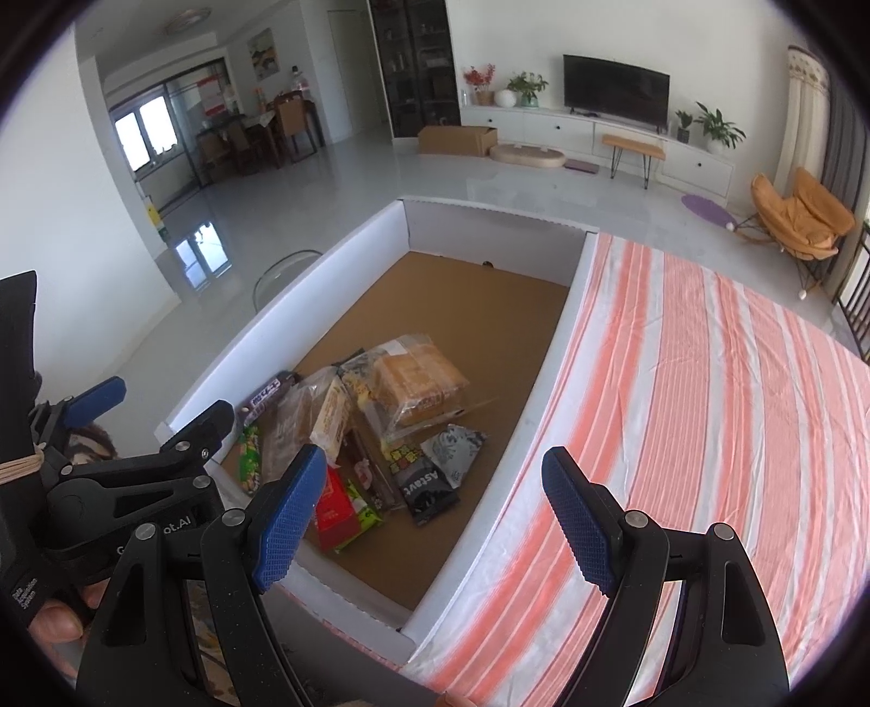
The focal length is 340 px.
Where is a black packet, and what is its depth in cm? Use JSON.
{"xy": [427, 492], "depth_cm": 26.9}
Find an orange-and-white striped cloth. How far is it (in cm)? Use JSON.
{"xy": [696, 398], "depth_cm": 30.2}
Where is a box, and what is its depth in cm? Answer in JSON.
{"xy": [472, 141], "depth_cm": 230.8}
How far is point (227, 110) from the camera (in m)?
3.23
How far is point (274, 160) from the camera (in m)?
3.22
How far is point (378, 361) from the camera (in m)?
0.30
